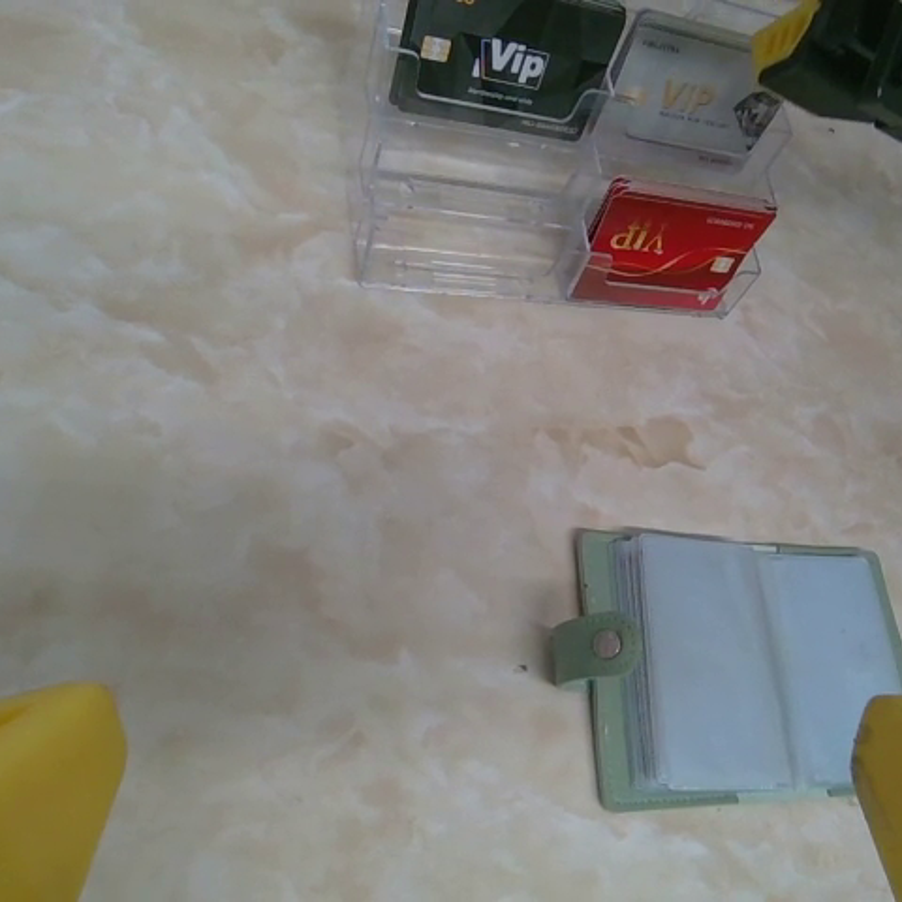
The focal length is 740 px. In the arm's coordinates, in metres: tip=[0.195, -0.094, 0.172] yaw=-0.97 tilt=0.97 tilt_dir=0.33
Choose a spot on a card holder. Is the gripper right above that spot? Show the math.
Card holder: at (741, 668)
Where the gripper would land: (297, 782)
Error right in the image ≈ 0.168 m
Error up in the image ≈ 0.046 m
Image right, in the arm's axes = (cos(yaw), sin(yaw)) = (cos(-0.97), sin(-0.97)) = (0.565, -0.825)
Image up, in the arm's axes = (-sin(yaw), cos(yaw)) = (0.825, 0.565)
Move = error right * image right + error up * image up = 0.168 * (0.565, -0.825) + 0.046 * (0.825, 0.565) = (0.133, -0.113) m
Target = tip + move = (0.195, -0.094) + (0.133, -0.113) = (0.328, -0.207) m
Length of the move = sqrt(0.133^2 + (-0.113)^2) = 0.175 m
Lined up (within 0.02 m)? 0.175 >= 0.02, so no
